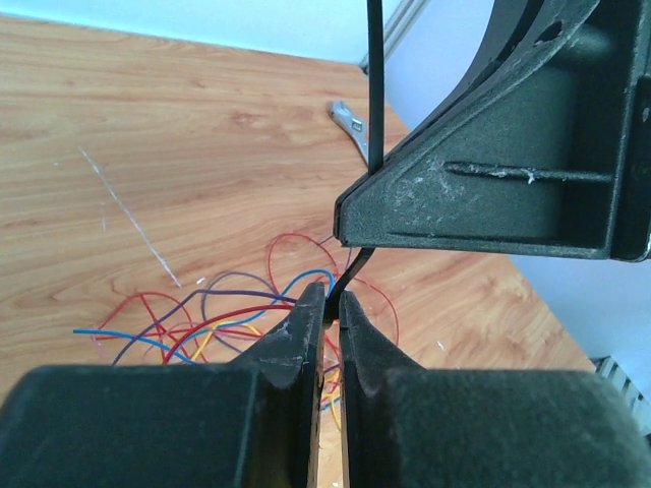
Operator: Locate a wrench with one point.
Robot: column 351, row 122
